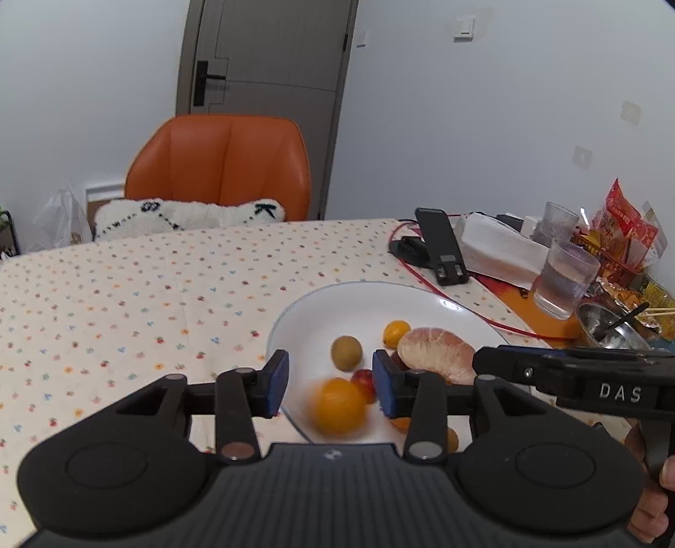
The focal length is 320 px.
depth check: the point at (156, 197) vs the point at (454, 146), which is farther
the point at (454, 146)
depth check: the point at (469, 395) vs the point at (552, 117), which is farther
the point at (552, 117)
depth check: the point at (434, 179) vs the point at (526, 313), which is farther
the point at (434, 179)
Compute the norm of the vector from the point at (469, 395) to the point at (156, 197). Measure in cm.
~80.6cm
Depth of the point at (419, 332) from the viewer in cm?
~23.8cm
